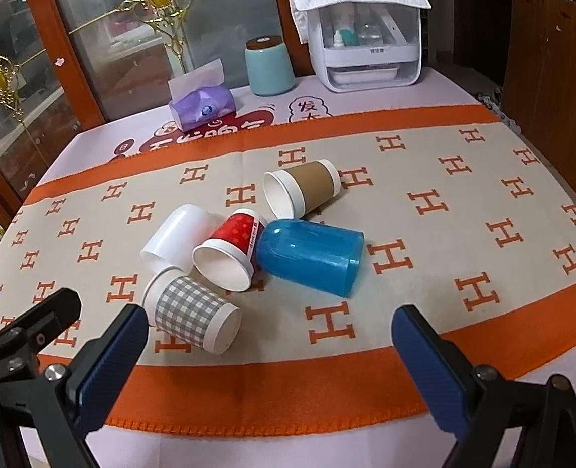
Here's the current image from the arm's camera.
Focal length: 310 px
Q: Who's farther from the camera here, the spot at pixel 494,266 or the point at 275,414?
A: spot at pixel 494,266
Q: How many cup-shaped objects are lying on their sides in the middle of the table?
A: There are five cup-shaped objects lying on their sides.
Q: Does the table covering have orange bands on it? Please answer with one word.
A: Yes
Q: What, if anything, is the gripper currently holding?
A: Nothing
